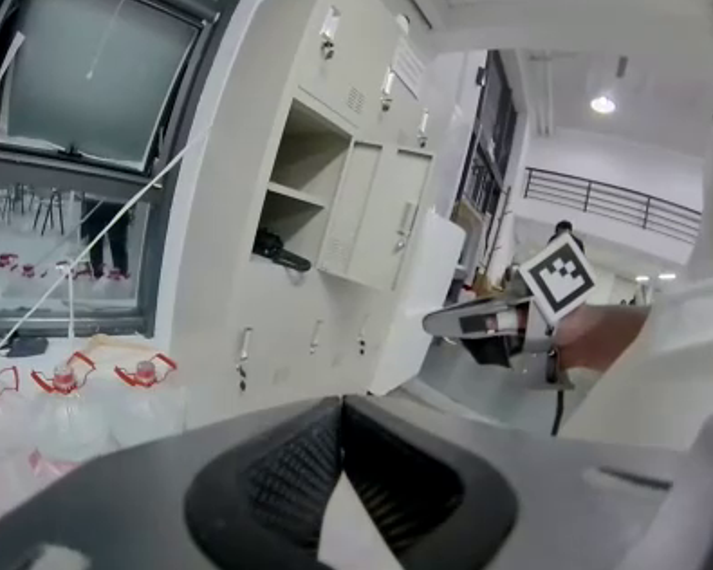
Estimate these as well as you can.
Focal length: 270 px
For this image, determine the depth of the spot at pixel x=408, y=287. 52.9 inches
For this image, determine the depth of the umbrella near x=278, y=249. 29.6 inches
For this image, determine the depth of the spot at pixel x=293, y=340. 33.2 inches
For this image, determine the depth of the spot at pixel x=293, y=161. 36.7 inches
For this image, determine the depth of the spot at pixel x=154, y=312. 41.4 inches
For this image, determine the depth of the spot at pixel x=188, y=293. 30.5 inches
